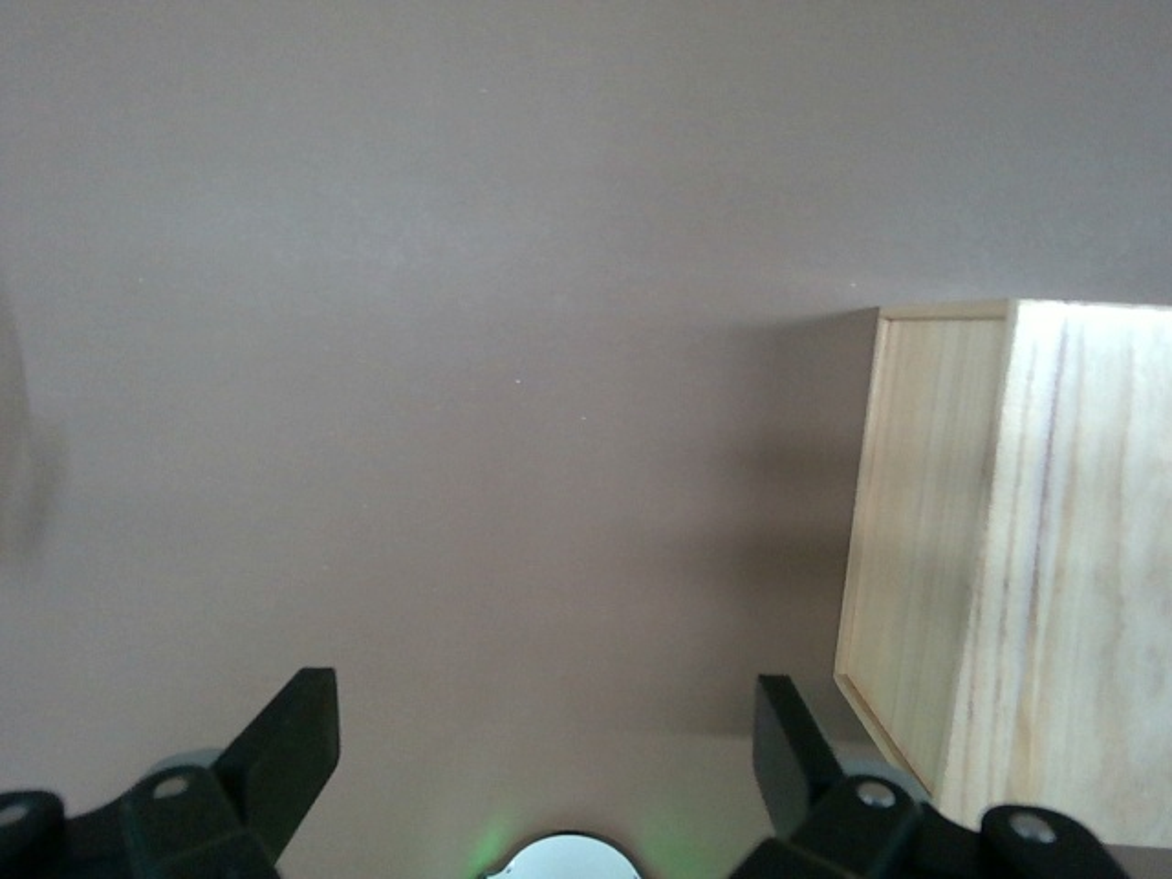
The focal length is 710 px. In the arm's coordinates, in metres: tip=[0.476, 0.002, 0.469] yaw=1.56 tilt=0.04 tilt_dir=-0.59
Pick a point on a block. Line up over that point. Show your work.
Block: pixel (1002, 663)
Spot straight below the gripper: (593, 449)
Offset right in the image ~ 0.256 m
Offset up in the image ~ -0.112 m
Image right, in the arm's axes = (cos(yaw), sin(yaw)) = (cos(1.56), sin(1.56)) = (0.011, 1.000)
Image up, in the arm's axes = (-sin(yaw), cos(yaw)) = (-1.000, 0.011)
Move = offset right * image right + offset up * image up = 0.256 * (0.011, 1.000) + (-0.112) * (-1.000, 0.011) = (0.115, 0.255) m
New position = tip + move = (0.476, 0.002) + (0.115, 0.255) = (0.591, 0.257) m
Length of the move = sqrt(0.115**2 + 0.255**2) = 0.280 m
Already lined up (within 0.02 m)? 0.280 >= 0.02, so no
